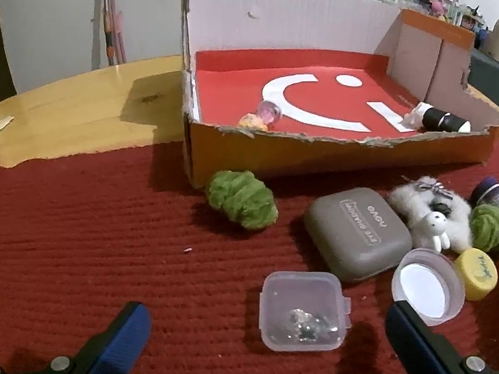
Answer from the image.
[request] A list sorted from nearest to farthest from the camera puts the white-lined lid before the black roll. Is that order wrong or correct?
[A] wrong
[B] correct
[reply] B
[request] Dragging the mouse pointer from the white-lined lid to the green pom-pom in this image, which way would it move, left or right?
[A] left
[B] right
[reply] A
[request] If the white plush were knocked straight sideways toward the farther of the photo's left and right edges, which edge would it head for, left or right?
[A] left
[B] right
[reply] A
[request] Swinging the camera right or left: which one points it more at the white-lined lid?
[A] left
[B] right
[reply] B
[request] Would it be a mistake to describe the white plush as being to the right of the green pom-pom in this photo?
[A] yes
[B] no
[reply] B
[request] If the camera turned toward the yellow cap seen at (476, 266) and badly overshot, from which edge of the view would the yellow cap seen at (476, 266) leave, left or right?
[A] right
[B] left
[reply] B
